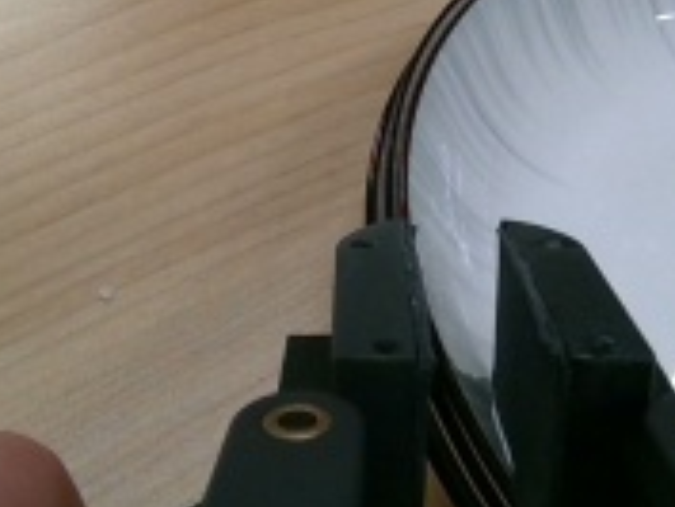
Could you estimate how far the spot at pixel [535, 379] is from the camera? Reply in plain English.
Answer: The estimated depth of the spot at pixel [535, 379] from the camera is 3.2 inches.
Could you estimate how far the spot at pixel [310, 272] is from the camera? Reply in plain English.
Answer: The estimated depth of the spot at pixel [310, 272] from the camera is 6.3 inches.
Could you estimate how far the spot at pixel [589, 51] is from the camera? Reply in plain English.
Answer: The estimated depth of the spot at pixel [589, 51] from the camera is 6.7 inches.
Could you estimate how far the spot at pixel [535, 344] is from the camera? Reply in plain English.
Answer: The estimated depth of the spot at pixel [535, 344] from the camera is 3.2 inches.
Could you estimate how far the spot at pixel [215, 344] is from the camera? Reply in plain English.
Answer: The estimated depth of the spot at pixel [215, 344] from the camera is 5.9 inches.
